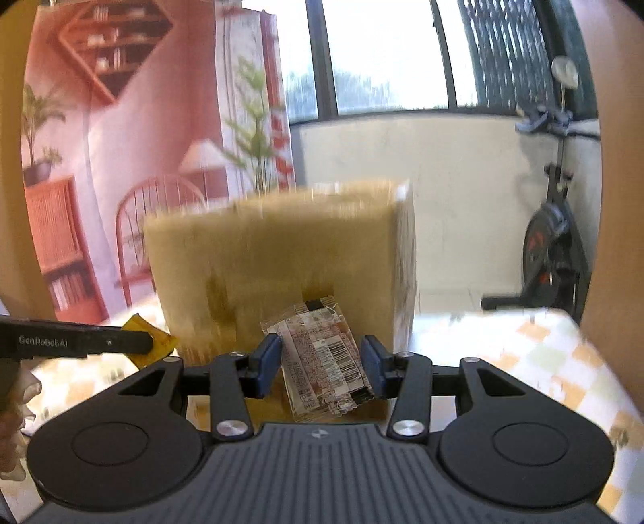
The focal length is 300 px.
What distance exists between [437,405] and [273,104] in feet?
4.72

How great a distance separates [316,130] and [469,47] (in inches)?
42.22

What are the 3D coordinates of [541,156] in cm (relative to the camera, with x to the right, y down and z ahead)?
(117.4, -58.2, 118.9)

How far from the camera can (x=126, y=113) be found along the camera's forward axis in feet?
2.77

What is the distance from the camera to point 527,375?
0.29 metres

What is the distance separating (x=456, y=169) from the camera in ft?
4.55

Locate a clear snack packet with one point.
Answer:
(322, 356)

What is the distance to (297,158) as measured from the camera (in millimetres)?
1628

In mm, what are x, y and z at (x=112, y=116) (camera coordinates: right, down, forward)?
(-757, -553, 810)

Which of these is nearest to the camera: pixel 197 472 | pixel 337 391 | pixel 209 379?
pixel 197 472

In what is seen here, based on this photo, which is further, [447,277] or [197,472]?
[447,277]

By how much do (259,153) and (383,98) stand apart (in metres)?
0.81

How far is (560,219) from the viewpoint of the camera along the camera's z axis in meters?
0.90

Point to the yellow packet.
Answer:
[157, 342]

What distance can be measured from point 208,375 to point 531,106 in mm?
1483

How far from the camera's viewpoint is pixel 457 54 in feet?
4.18

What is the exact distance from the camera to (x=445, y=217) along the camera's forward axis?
4.879 ft

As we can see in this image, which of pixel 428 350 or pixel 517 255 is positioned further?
pixel 517 255

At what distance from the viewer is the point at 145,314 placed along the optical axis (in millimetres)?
574

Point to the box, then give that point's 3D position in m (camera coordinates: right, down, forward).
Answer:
(277, 262), at (-0.034, -0.004, 0.248)

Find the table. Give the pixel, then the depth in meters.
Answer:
[535,354], 0.317 meters
